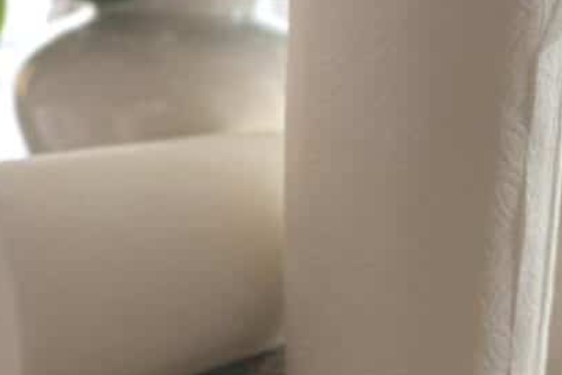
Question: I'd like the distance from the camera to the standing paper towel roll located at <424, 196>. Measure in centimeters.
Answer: Close to 70.7cm.

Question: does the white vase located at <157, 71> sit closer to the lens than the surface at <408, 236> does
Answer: No

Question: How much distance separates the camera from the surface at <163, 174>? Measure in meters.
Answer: It's roughly 0.808m from the lens.

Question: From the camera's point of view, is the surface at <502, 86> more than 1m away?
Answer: No

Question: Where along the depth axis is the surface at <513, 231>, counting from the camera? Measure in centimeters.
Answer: 71.3cm, roughly.

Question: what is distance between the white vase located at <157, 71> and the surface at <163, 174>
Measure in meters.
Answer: Around 0.184m, point to point.

